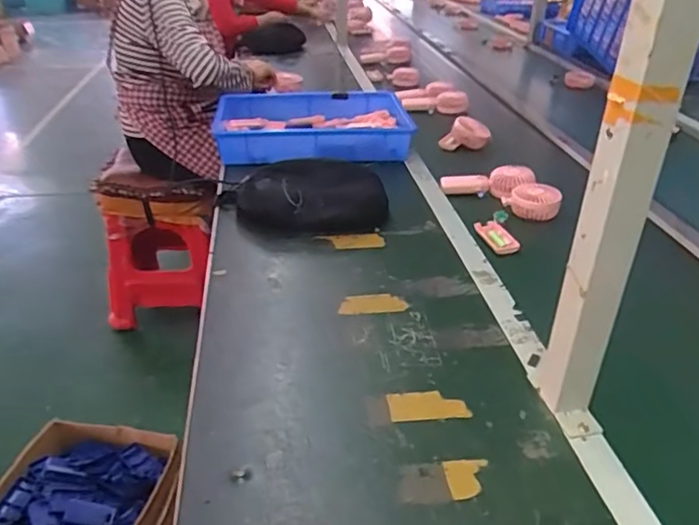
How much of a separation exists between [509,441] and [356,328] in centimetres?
24.3

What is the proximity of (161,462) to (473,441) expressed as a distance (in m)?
0.786

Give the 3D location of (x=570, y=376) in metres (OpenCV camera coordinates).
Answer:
(0.239, 0.123, 0.630)

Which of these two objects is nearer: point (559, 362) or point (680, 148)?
point (559, 362)

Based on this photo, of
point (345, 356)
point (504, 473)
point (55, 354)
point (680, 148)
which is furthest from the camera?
point (55, 354)

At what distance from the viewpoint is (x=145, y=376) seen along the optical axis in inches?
64.19

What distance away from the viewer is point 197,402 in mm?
633

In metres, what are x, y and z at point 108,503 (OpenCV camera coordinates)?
(-0.457, 0.455, 1.088)

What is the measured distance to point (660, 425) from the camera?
78.5 cm

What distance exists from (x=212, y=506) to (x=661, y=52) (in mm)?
539

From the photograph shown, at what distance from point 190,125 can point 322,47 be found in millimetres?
884

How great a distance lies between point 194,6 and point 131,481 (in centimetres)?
120.4

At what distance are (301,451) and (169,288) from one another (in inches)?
50.39

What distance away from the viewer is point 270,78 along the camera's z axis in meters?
1.723

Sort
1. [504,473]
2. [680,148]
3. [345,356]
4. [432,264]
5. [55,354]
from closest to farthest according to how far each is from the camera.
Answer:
[504,473] → [345,356] → [432,264] → [680,148] → [55,354]

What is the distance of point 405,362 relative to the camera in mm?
706

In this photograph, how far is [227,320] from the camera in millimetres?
773

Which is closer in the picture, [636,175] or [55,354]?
[636,175]

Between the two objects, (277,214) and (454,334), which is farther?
(277,214)

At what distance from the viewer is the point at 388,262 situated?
0.921 meters

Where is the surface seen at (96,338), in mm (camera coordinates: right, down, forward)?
(-801, 242, 1824)

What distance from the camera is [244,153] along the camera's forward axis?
1237mm

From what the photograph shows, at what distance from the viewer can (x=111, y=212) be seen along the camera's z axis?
1698 mm
